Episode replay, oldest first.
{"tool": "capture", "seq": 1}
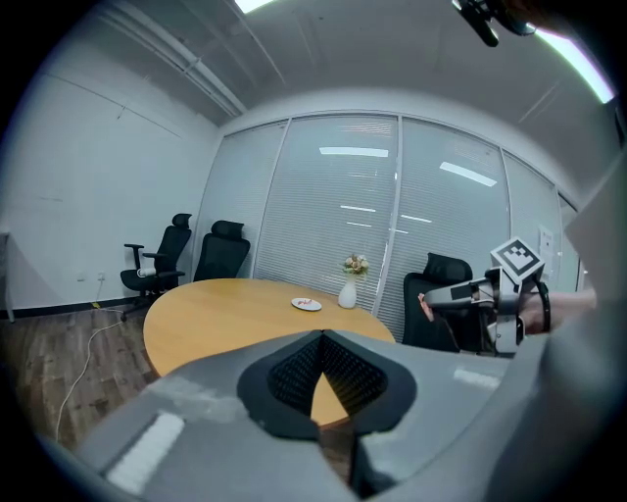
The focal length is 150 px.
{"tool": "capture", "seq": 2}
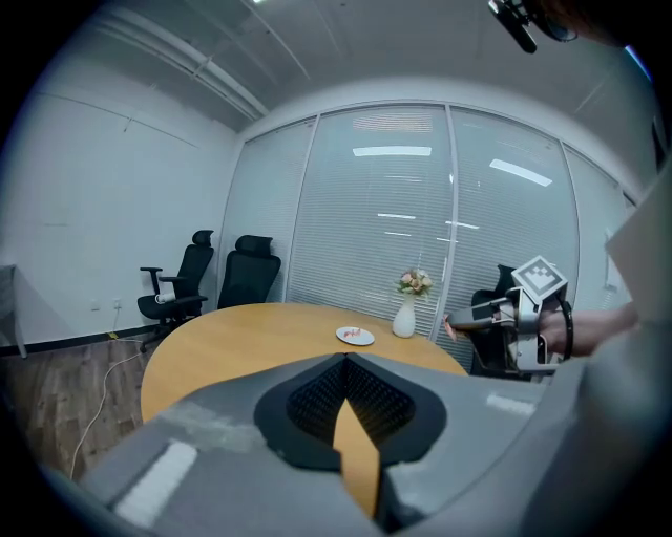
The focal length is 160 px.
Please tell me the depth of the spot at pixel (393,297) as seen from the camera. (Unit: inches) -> 36.6 in
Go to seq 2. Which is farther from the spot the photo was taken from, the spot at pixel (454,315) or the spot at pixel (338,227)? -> The spot at pixel (338,227)
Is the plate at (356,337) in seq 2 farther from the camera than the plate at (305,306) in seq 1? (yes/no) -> No
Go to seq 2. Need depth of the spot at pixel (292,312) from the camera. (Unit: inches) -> 31.3 in
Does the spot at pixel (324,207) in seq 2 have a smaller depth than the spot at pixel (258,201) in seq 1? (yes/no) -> Yes
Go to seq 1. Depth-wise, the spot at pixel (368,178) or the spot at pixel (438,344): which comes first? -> The spot at pixel (438,344)
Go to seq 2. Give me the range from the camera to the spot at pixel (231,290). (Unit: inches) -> 44.2 in
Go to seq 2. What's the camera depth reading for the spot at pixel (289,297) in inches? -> 47.5 in
